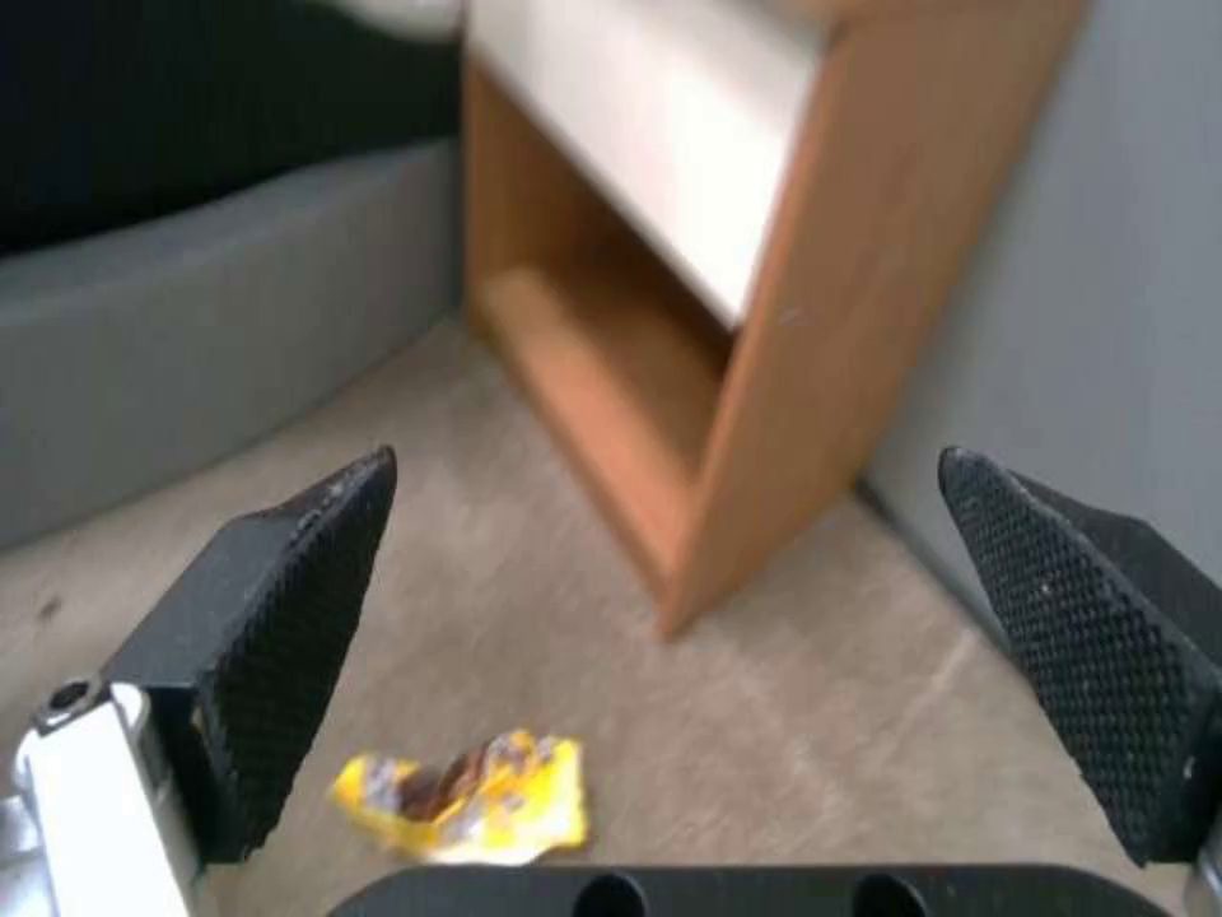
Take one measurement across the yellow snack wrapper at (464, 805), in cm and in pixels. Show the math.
Actual size ≈ 16.9 cm
Opposite edges: (357, 822), (582, 787)
Apparent size = √((582 - 357)² + (822 - 787)²) = 228 px
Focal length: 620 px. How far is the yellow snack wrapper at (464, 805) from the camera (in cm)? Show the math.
Depth = focal length · actual size / apparent size = 620 · 16.9 / 228 = 46.0 cm
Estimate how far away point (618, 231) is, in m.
0.814
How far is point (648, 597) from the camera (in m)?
0.627
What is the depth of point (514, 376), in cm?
71.8
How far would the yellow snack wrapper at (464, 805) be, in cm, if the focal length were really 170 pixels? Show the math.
Depth = focal length · actual size / apparent size = 170 · 16.9 / 228 = 12.6 cm
